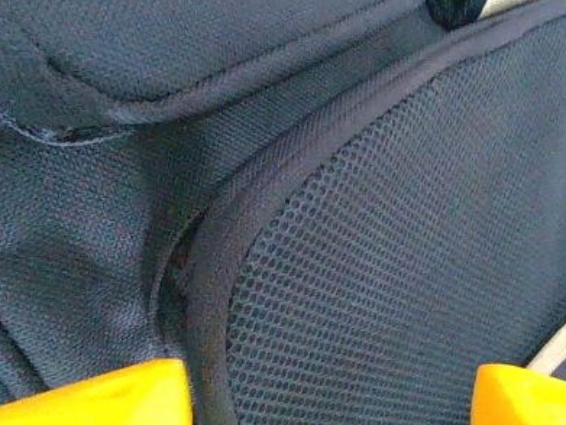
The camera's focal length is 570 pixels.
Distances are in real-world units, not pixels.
the spot at (135, 415) → the spot at (242, 232) length - 3.7 cm
the spot at (530, 19) → the spot at (504, 370) length - 11.5 cm
the spot at (23, 414) → the spot at (78, 404) length - 0.7 cm
deeper of the spot at (135, 415) and the spot at (530, 19) - the spot at (530, 19)
the spot at (86, 422) depth (from camera) - 7.2 cm
camera depth of the spot at (242, 232) - 10.0 cm
depth reading for the spot at (504, 370) - 8.3 cm
the spot at (78, 404) camera depth - 7.6 cm
